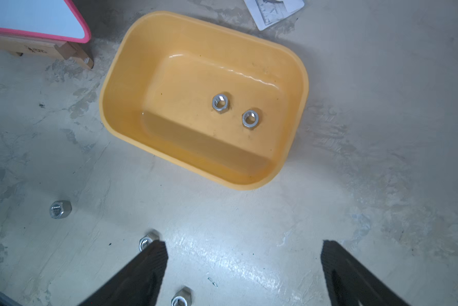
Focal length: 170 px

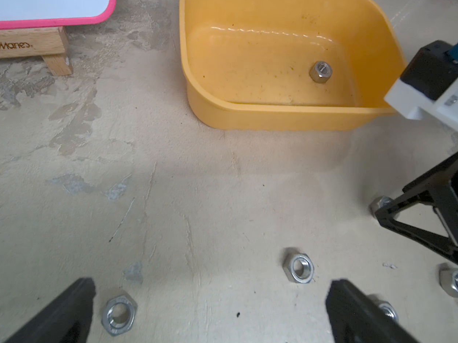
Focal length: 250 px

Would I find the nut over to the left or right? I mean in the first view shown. Left.
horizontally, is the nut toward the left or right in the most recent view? Right.
